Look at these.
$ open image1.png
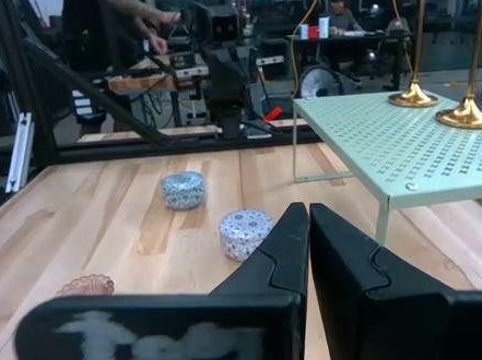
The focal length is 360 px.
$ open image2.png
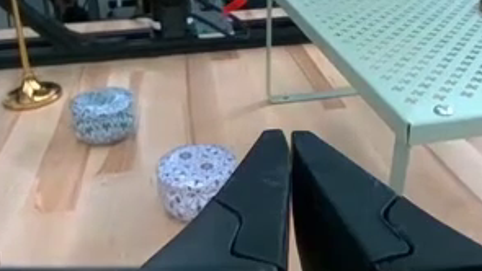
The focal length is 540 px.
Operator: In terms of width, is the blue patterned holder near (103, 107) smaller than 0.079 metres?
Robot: Yes
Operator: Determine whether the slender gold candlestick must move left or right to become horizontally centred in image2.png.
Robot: Right
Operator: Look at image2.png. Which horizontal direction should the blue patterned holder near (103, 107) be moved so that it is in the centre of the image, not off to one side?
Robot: Right
